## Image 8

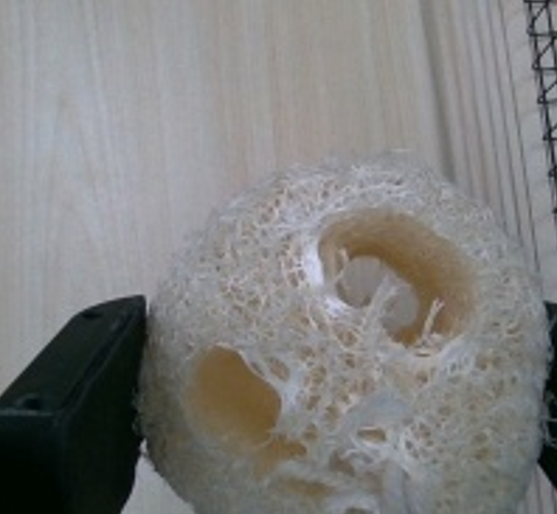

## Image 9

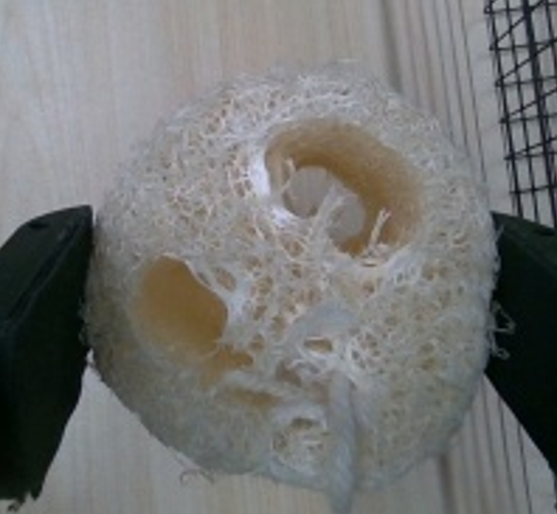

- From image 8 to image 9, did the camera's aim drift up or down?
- down
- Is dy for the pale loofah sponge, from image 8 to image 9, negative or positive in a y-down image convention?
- negative
